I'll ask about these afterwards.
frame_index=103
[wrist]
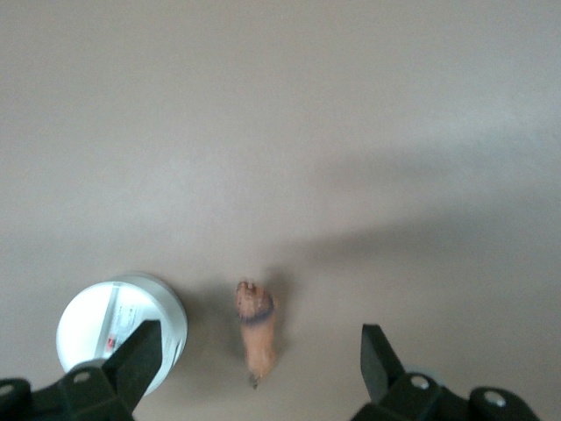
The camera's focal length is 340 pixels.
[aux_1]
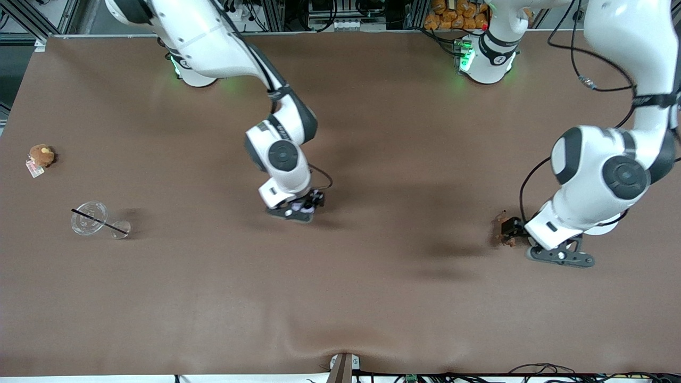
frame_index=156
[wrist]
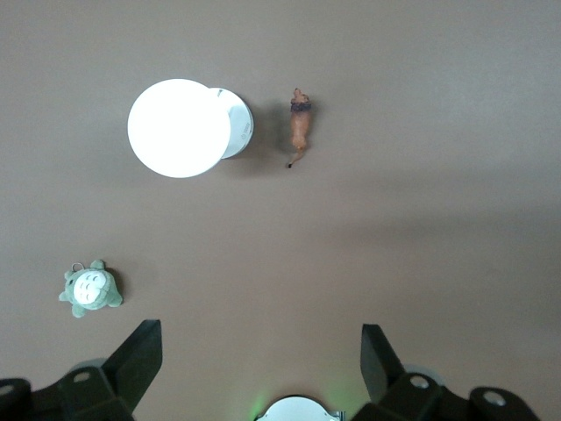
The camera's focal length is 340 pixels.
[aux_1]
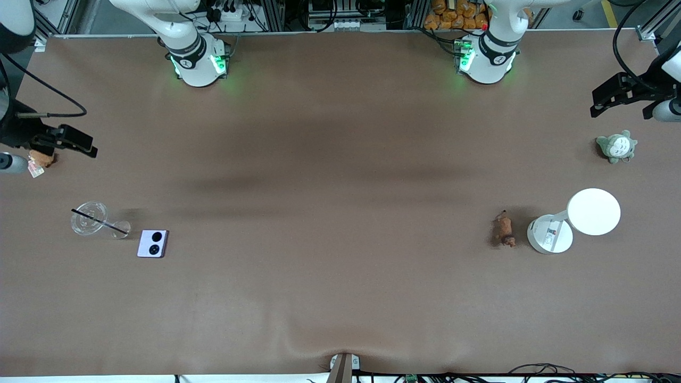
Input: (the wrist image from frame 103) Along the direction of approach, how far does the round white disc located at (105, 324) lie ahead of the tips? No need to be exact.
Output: Only counting the approach direction, the round white disc located at (105, 324) is forward of the fingertip plane by 15 centimeters.
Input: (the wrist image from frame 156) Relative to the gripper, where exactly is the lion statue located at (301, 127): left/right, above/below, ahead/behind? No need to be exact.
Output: To touch the lion statue located at (301, 127), the robot must shift its gripper 4 centimeters to the right, 17 centimeters up and 40 centimeters forward.
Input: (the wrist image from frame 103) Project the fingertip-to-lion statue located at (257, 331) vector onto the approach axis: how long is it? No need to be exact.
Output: Moving straight along its axis, the tool tip reaches the level of the lion statue located at (257, 331) after 13 centimeters.
